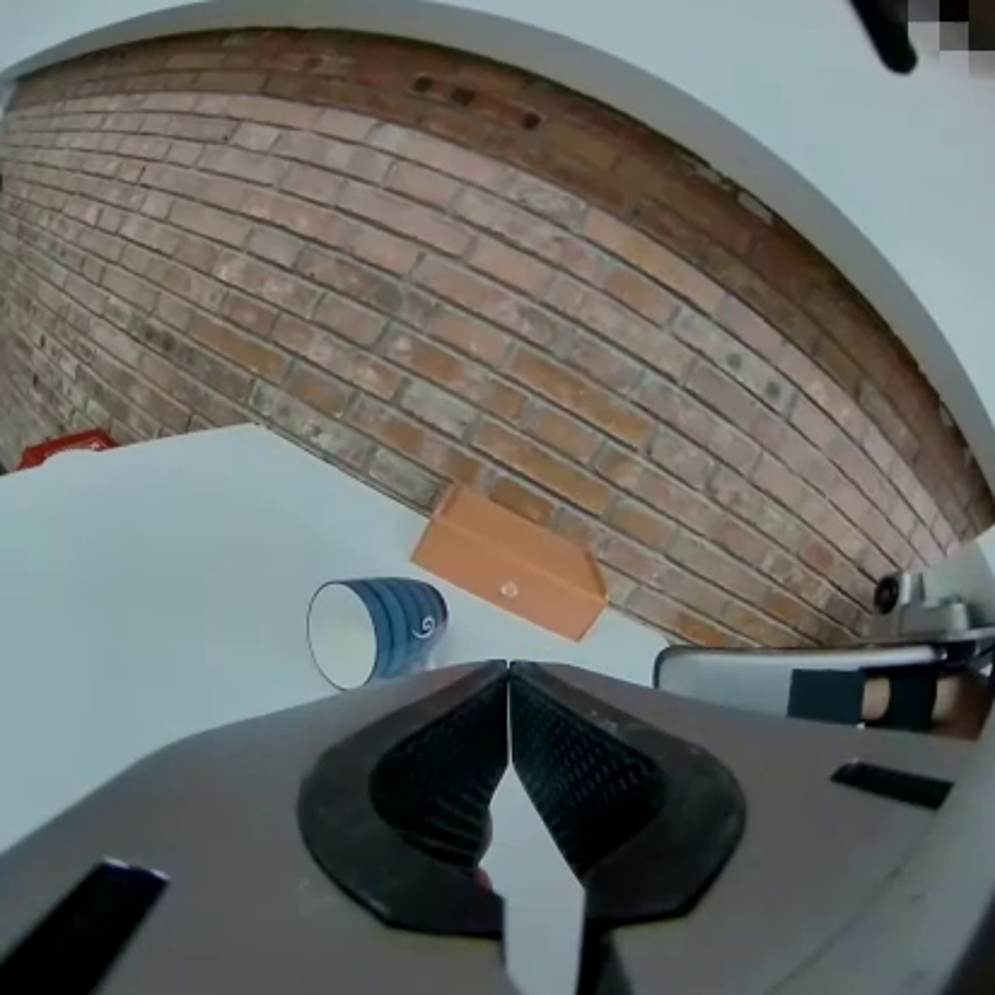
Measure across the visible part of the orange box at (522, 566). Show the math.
Physical size ~ 23.7 cm
Endpoints: (430, 520), (605, 608)
Size in pixels = sqrt((605 - 430)**2 + (608 - 520)**2) = 196 px
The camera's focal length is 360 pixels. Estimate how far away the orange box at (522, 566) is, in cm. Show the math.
Depth = focal length * physical size / size in pixels = 360 * 23.7 / 196 = 43.5 cm
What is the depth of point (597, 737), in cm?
6.4
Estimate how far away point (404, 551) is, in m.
0.440
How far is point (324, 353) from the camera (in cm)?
50.4
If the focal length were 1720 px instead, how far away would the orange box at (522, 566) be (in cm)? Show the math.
Depth = focal length * physical size / size in pixels = 1720 * 23.7 / 196 = 208.0 cm
